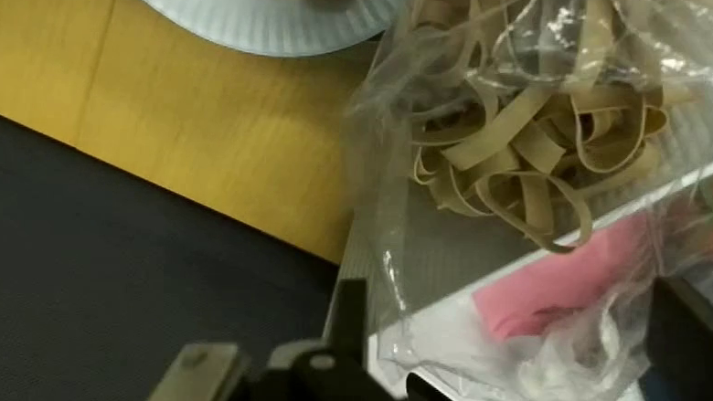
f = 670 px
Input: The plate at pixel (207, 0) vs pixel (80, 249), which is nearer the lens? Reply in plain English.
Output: From the camera's viewpoint, the closer of the plate at pixel (207, 0) and pixel (80, 249) is the plate at pixel (207, 0).
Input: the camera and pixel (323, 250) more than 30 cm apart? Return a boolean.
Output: true
